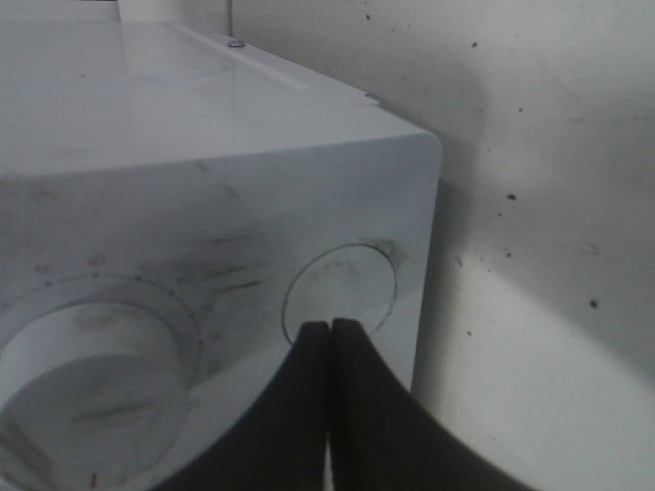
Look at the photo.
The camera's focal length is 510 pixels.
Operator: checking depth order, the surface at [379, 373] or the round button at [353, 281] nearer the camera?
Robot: the surface at [379, 373]
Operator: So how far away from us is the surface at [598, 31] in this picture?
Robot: 11.1 centimetres
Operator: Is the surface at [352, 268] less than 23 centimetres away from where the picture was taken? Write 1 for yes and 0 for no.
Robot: 1
